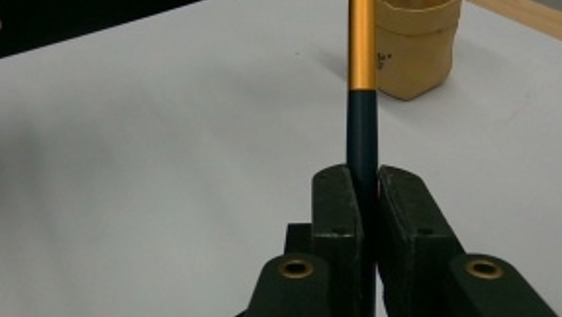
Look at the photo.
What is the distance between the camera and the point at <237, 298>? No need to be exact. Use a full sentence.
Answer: From where the picture was taken, the point at <237, 298> is about 23 cm away.
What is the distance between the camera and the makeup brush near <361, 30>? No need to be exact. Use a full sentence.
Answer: From where the picture was taken, the makeup brush near <361, 30> is about 9 cm away.
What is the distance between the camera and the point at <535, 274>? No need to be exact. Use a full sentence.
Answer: From where the picture was taken, the point at <535, 274> is about 21 cm away.
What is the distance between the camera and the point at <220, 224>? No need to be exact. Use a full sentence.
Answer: From where the picture was taken, the point at <220, 224> is about 27 cm away.
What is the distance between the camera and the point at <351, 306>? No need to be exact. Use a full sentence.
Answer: From where the picture was taken, the point at <351, 306> is about 7 cm away.
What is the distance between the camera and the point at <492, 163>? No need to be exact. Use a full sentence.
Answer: From where the picture was taken, the point at <492, 163> is about 28 cm away.
